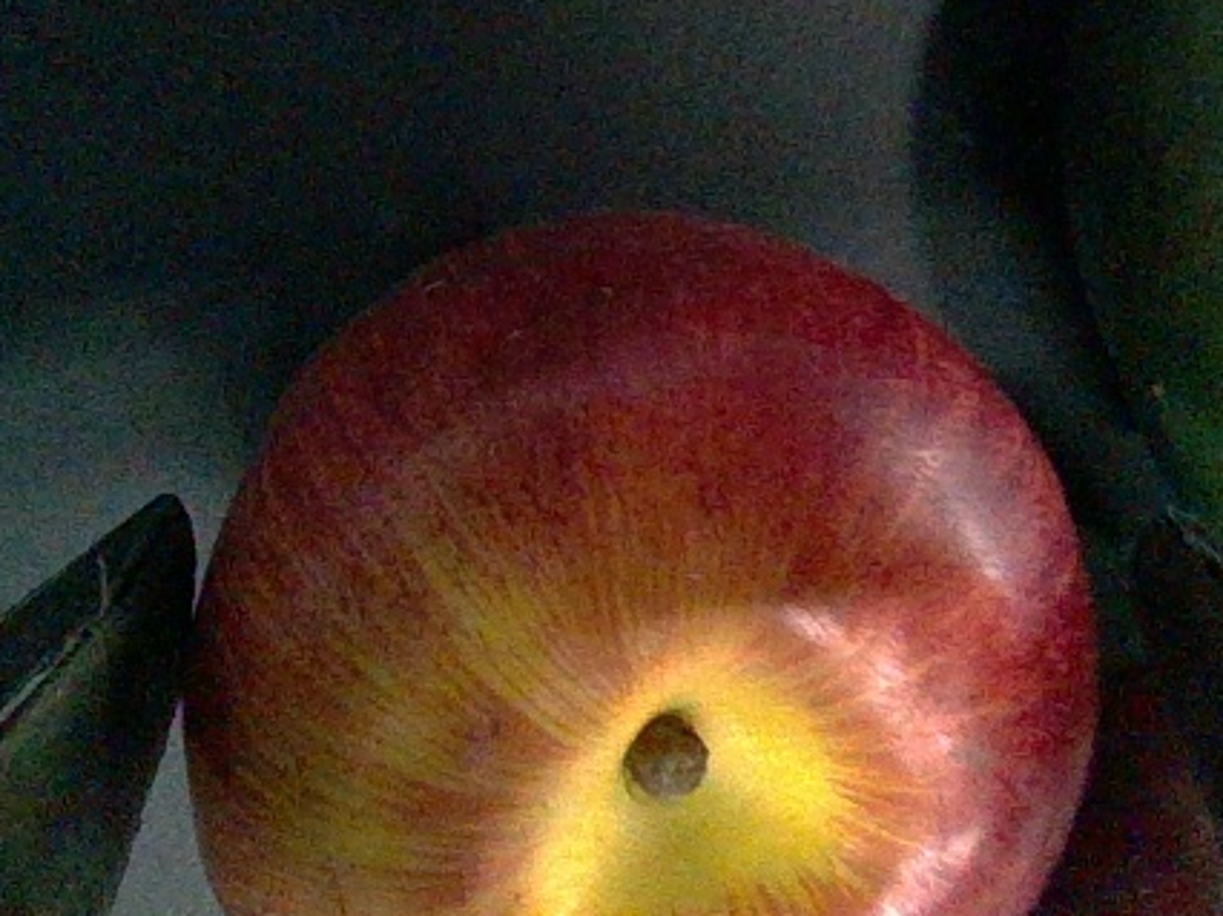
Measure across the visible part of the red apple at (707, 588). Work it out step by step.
Actual span ≈ 6.3 cm
Edges: (205, 588), (1086, 588)
Apparent span = 1086 - 205 = 881 px
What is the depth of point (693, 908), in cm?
7.8
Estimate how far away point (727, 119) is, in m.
0.13
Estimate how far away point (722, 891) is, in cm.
7.9
